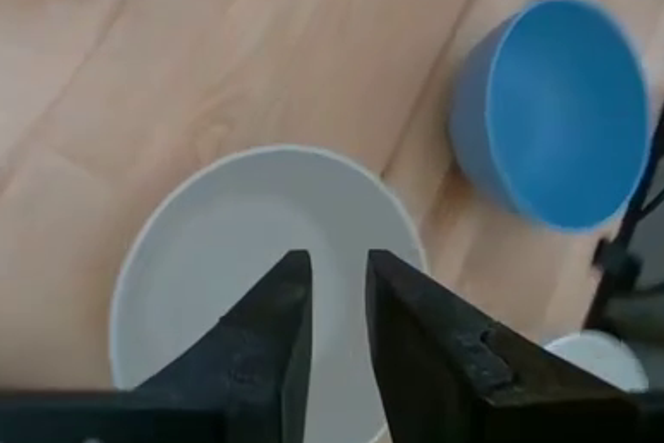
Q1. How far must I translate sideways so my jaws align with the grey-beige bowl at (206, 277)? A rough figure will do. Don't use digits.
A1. Six centimetres left.

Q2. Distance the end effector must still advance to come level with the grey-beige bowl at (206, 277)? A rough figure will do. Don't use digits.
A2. Eighteen centimetres.

